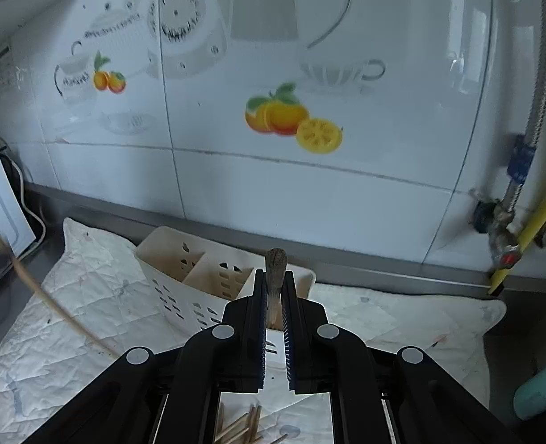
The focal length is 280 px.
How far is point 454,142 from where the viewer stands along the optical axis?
21.8 cm

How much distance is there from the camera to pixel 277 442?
0.239m

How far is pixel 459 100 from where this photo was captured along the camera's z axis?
0.193 meters

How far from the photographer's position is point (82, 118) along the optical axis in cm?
31.9

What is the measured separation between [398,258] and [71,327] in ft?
1.622

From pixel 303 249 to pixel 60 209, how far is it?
0.511 m

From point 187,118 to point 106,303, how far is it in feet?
1.052

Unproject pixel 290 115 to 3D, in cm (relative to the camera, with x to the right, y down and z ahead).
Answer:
(1.7, -10.3, 25.3)

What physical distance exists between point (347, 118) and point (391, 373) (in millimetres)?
226

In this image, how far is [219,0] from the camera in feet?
0.636

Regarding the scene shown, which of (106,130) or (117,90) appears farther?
(106,130)

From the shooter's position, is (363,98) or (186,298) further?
(186,298)

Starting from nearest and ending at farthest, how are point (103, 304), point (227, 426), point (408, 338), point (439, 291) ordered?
1. point (227, 426)
2. point (439, 291)
3. point (408, 338)
4. point (103, 304)

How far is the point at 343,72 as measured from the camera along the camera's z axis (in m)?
0.213

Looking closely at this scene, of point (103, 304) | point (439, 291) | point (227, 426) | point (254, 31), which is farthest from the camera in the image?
point (103, 304)

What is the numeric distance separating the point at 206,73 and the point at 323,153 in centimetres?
14.6

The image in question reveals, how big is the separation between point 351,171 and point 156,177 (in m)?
0.252

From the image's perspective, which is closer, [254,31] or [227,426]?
[254,31]

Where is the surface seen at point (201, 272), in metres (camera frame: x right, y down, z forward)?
(-0.082, 0.058, 0.304)

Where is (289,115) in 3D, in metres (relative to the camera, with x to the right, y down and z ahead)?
(0.016, -0.103, 0.254)

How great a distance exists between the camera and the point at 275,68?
227 mm

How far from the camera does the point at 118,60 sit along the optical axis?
25.2cm

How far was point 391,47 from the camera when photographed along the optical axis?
7.32 inches
